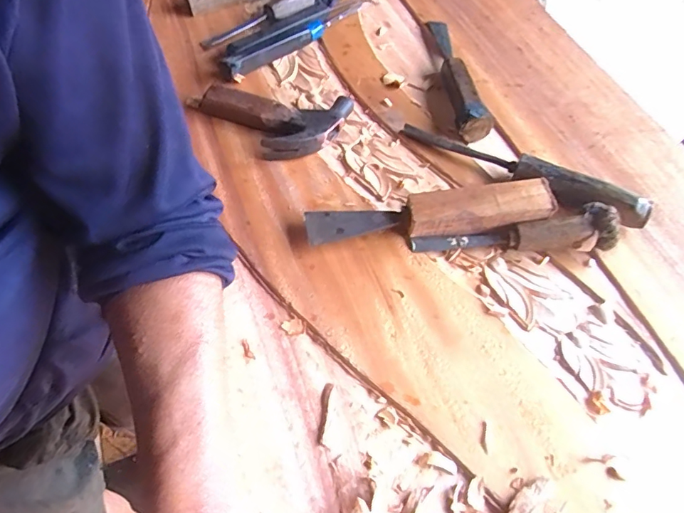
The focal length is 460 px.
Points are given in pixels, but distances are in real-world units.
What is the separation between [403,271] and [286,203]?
0.129 meters

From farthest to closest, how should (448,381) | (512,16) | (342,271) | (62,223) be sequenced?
(512,16) > (342,271) > (448,381) > (62,223)

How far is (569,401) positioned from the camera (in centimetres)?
36.1

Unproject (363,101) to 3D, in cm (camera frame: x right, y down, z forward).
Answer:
(2.4, -17.6, 52.8)

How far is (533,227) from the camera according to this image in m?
0.420

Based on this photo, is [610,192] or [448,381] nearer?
[448,381]

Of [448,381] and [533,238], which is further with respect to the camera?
[533,238]

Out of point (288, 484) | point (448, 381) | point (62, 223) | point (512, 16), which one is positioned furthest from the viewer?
point (512, 16)

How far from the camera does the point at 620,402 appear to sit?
36.3cm

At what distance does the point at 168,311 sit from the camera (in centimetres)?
29.7

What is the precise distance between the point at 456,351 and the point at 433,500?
11.1cm

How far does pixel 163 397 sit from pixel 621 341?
1.184 ft

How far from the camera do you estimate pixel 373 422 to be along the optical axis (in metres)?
0.344

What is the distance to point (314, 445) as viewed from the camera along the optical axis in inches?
13.13

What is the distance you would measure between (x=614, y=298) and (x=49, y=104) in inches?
17.25

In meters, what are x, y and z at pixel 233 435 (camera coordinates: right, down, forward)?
(-0.078, 0.129, 0.333)

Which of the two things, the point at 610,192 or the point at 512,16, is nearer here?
the point at 610,192

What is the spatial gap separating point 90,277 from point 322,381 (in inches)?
7.09

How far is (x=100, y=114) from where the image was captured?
0.234 m

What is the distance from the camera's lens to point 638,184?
487 millimetres

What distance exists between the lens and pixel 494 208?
16.17 inches

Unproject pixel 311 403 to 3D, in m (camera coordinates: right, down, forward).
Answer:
(-0.023, 0.110, 0.349)

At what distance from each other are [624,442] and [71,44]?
42.5 centimetres
